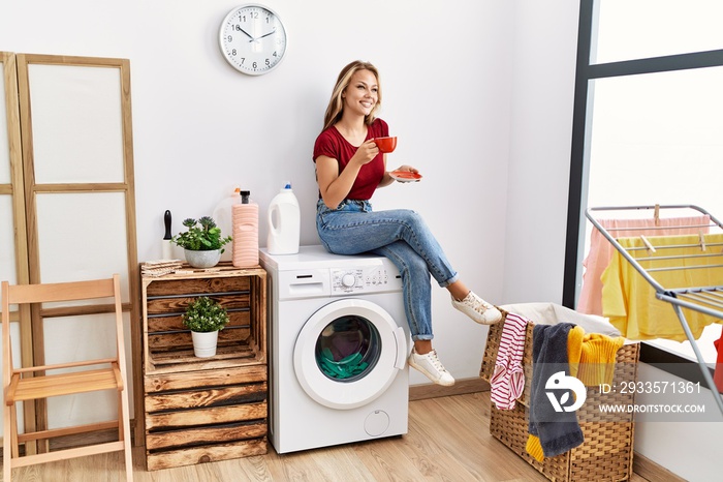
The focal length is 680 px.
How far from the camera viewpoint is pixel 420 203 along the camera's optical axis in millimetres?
3486

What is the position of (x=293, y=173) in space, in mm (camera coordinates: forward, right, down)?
(3217, -318, -318)

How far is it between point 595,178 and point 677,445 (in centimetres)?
120

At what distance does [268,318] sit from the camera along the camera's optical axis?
2.96m

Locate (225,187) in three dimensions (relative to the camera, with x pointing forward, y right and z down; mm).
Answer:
(3111, -618, -242)

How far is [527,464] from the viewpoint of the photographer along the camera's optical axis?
2.88 meters

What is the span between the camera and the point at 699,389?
8.31 ft

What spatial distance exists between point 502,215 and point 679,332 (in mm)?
1350

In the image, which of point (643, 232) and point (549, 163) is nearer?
point (643, 232)

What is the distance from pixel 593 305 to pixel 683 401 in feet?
1.60

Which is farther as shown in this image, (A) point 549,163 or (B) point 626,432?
(A) point 549,163

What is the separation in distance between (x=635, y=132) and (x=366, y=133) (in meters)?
1.17

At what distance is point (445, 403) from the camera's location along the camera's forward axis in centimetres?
354

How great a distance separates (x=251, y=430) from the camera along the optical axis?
9.51ft

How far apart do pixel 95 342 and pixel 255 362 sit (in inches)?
27.4

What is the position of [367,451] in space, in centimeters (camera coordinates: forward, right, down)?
(297, 2, 91)

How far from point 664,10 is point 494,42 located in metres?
0.97

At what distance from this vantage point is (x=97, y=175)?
112 inches

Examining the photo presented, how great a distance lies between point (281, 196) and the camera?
9.87ft

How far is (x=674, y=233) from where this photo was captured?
2549mm

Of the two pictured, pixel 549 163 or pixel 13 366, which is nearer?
pixel 13 366
